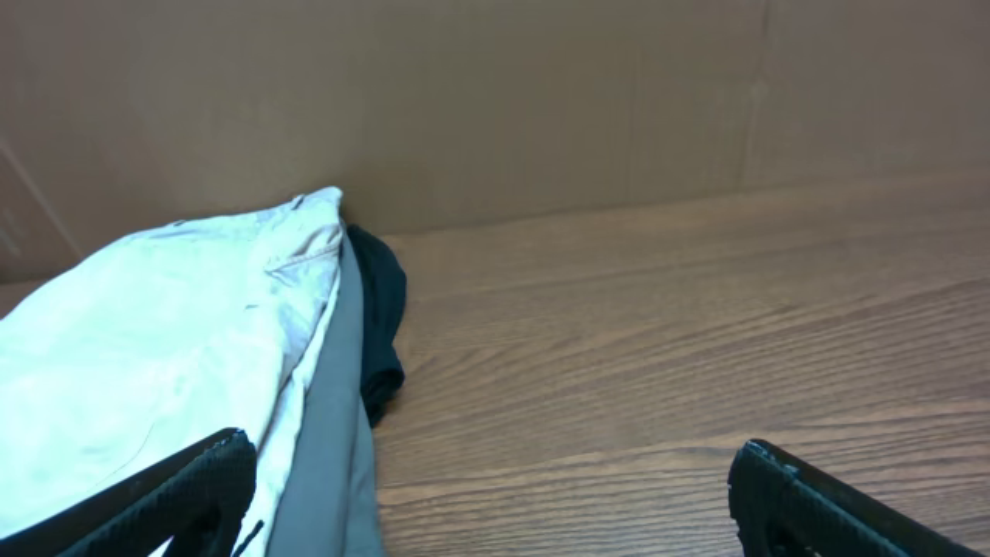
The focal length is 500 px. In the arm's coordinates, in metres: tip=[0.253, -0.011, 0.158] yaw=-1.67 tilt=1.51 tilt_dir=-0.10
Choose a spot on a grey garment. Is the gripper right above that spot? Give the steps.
Grey garment: at (324, 449)
Where the gripper would land: below the image
Error right in the image ≈ -0.107 m
Error up in the image ≈ 0.132 m
Image right, in the arm's axes = (cos(yaw), sin(yaw)) = (cos(-1.67), sin(-1.67)) = (-0.099, -0.995)
Image up, in the arm's axes = (-sin(yaw), cos(yaw)) = (0.995, -0.099)
Move = error right · image right + error up · image up = -0.107 · (-0.099, -0.995) + 0.132 · (0.995, -0.099) = (0.142, 0.093) m
New position = tip + move = (0.253, -0.011) + (0.142, 0.093) = (0.395, 0.082) m
Length of the move = √(0.142² + 0.093²) = 0.170 m
Lined up (within 0.02 m)? 0.170 ≥ 0.02, so no
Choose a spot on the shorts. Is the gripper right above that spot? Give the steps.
Shorts: at (139, 341)
Where the gripper would land: below the image
Error right in the image ≈ -0.268 m
Error up in the image ≈ 0.226 m
Image right, in the arm's axes = (cos(yaw), sin(yaw)) = (cos(-1.67), sin(-1.67)) = (-0.099, -0.995)
Image up, in the arm's axes = (-sin(yaw), cos(yaw)) = (0.995, -0.099)
Move = error right · image right + error up · image up = -0.268 · (-0.099, -0.995) + 0.226 · (0.995, -0.099) = (0.251, 0.244) m
New position = tip + move = (0.253, -0.011) + (0.251, 0.244) = (0.504, 0.233) m
Length of the move = √(0.251² + 0.244²) = 0.350 m
Lined up (within 0.02 m)? 0.350 ≥ 0.02, so no
